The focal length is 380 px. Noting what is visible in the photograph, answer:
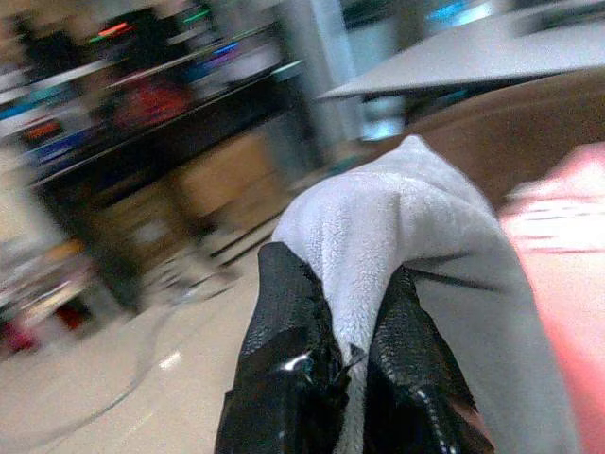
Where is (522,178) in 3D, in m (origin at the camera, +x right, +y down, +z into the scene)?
(0.314, -0.069, 0.557)

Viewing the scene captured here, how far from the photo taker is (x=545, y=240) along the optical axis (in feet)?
1.487

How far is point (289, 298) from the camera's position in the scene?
65mm

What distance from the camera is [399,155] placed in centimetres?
14.8

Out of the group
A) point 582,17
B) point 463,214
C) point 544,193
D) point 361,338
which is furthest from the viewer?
point 582,17

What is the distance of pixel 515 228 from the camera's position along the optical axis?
486mm

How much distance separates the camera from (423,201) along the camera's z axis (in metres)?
0.083

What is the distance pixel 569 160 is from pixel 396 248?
0.564 metres

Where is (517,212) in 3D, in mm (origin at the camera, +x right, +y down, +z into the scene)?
(277, -18, 504)

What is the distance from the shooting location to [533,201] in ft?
1.616

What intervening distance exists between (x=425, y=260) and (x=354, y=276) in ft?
0.135

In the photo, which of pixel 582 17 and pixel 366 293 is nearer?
pixel 366 293

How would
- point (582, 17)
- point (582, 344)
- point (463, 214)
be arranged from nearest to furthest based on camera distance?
point (463, 214)
point (582, 344)
point (582, 17)

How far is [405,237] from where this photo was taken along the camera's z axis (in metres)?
0.078

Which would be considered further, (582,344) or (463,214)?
(582,344)

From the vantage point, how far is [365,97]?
920mm

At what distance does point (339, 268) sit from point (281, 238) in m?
0.022

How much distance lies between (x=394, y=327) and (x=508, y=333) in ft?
0.213

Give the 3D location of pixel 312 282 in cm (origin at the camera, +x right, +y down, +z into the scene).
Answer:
(0.1, 1.0, 6.9)

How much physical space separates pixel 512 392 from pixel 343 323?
7.3 centimetres

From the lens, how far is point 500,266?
0.108 meters

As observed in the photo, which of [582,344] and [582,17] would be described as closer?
[582,344]

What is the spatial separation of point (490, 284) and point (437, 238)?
32mm
